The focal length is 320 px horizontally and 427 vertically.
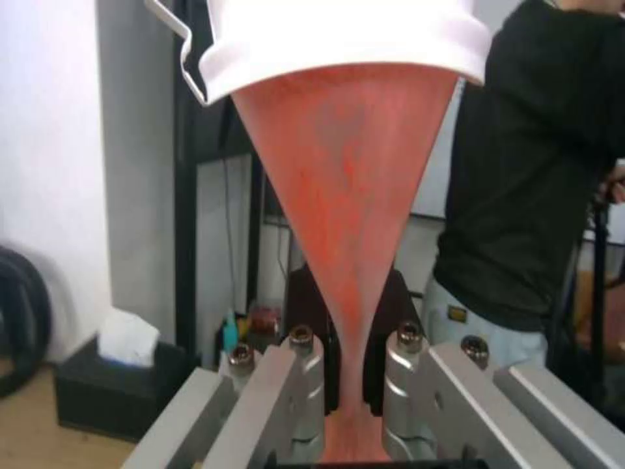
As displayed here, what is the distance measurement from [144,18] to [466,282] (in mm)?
911

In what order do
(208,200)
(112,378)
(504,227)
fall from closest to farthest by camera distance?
1. (112,378)
2. (504,227)
3. (208,200)

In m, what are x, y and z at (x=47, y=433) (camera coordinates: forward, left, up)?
(0.590, 0.497, -0.276)

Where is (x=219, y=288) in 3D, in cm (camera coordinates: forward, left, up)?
(116.6, 34.4, -14.3)

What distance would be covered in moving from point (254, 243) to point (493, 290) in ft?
2.972

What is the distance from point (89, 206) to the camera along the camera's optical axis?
25.57 inches

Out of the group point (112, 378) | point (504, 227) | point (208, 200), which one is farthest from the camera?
point (208, 200)

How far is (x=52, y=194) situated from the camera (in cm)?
65.8

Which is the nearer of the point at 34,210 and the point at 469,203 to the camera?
the point at 34,210

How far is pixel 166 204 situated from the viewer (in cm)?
80.8

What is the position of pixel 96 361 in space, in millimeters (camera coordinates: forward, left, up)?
(610, 420, -181)

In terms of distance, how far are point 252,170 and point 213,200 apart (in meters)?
0.256

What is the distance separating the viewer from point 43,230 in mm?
682

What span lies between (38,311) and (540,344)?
114.6 cm

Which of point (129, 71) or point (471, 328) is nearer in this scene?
point (129, 71)

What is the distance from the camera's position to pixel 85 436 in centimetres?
59.6

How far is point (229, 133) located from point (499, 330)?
771mm

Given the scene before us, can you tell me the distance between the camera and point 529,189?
0.732m

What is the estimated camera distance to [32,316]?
64.2 centimetres

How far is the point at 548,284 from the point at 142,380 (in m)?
0.919

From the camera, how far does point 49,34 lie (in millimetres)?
584

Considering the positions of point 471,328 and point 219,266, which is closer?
point 471,328

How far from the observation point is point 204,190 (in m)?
0.994
